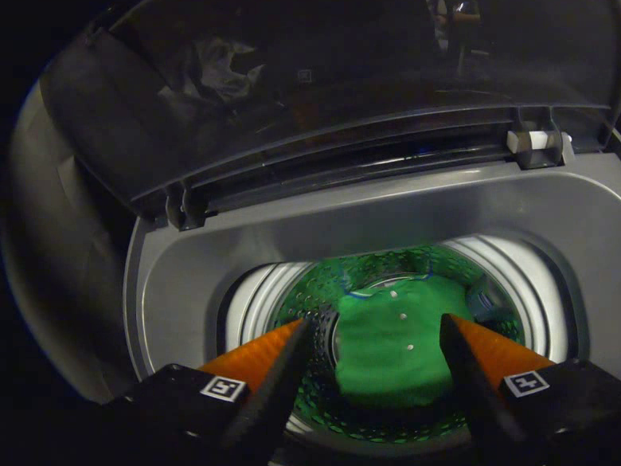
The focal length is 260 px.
Point (288, 181) lies at roughly 147 millimeters from the camera.
The camera is separated from point (296, 193) by 142 millimeters.
Along the camera's viewing axis, point (396, 174) is 121 millimeters out.
From the lens, point (255, 380) is about 87 millimeters away.
